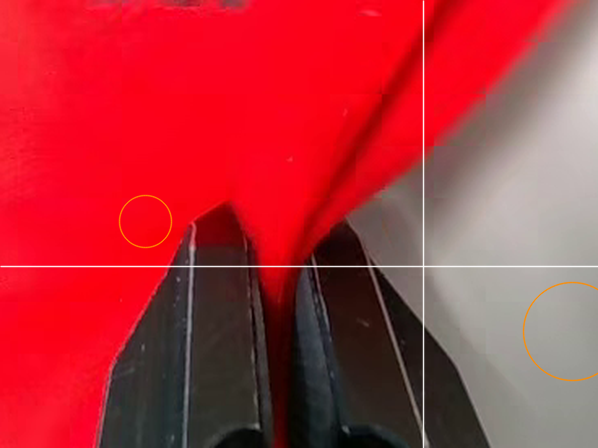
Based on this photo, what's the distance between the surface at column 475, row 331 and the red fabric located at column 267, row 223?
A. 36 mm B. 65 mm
A
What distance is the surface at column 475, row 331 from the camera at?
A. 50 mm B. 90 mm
B
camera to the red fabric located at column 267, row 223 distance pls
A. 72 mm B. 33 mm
A
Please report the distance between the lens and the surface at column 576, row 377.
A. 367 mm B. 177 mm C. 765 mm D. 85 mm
D
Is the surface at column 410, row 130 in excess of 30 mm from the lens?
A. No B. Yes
B
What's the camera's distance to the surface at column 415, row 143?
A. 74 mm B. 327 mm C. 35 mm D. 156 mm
A
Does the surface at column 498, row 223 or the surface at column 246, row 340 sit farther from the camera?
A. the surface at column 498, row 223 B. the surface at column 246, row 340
A
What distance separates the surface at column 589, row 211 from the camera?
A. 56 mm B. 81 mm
B
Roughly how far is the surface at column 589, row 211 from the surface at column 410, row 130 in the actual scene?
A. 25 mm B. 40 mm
A
